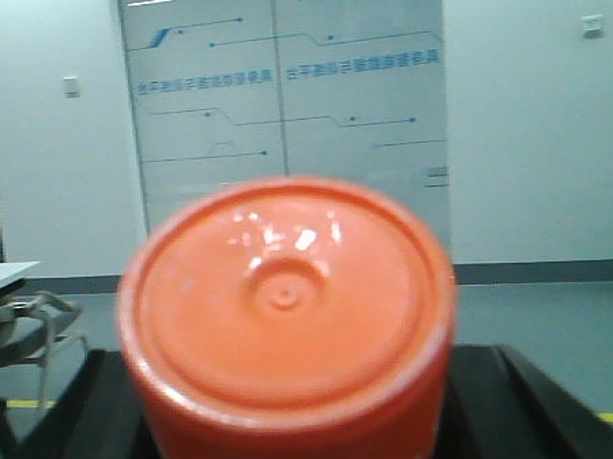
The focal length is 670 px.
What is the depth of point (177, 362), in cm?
8.3
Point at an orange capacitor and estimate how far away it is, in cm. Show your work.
Location: (285, 354)
Opposite edges: (127, 368), (447, 368)
Size in pixels = 447 − 127 = 320 px
Physical size ≈ 3.9 cm
Depth = focal length × physical size ÷ size in pixels = 670 × 3.9 ÷ 320 = 8.2 cm
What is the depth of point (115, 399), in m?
0.097
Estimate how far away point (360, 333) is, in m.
0.083
